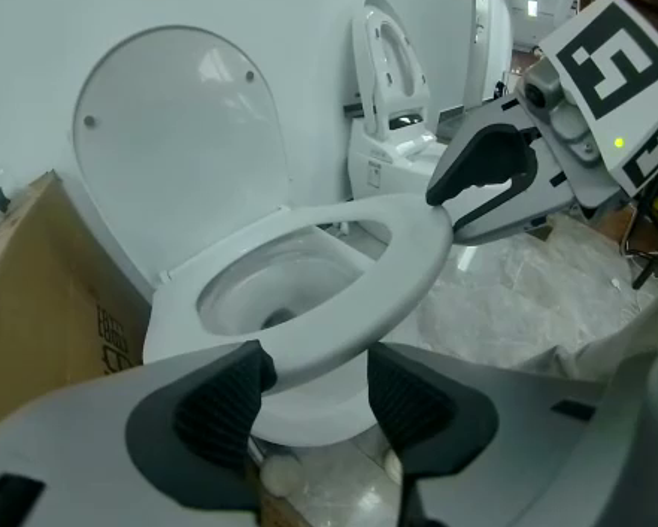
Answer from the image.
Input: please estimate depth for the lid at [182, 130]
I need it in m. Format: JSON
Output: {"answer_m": 0.280}
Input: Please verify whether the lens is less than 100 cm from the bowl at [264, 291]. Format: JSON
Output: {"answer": true}
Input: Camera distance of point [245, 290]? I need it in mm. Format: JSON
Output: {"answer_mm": 491}
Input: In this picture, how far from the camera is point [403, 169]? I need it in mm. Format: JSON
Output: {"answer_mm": 738}
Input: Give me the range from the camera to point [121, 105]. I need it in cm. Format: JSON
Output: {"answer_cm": 19.6}
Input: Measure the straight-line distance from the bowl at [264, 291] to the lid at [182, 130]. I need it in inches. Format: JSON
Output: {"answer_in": 15.0}
